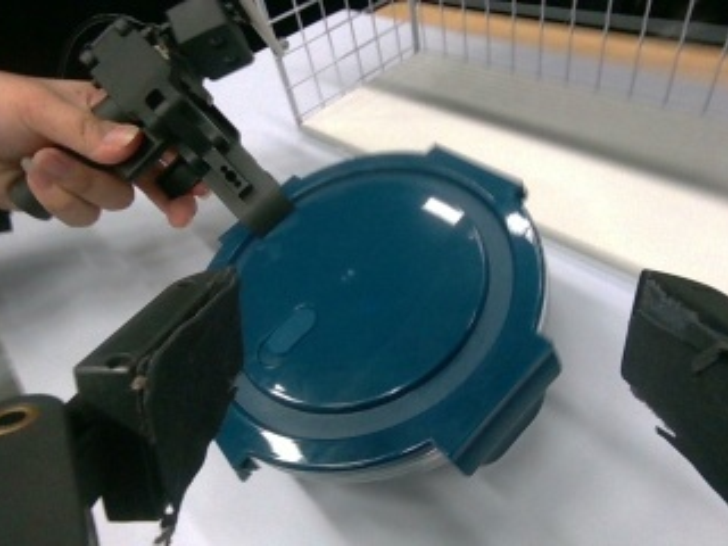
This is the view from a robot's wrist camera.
The surface at (590, 412) and the surface at (519, 367): which is further from the camera?
The surface at (590, 412).

how far away is the surface at (619, 283) from the camera in this shot
Answer in cm. A rough figure will do. Say it as you would aloud.
Twenty-six centimetres.

I'm trying to tell which is farther from the camera, the surface at (519, 517) or the surface at (292, 203).
The surface at (292, 203).

Can you tell me whether the surface at (110, 417) or the surface at (638, 517) is closer to the camera?
The surface at (110, 417).

Please estimate how far the surface at (519, 517) lies from the surface at (110, 417). Answer in cm. A rough figure will do. Say it as you would aloud.
Eighteen centimetres.

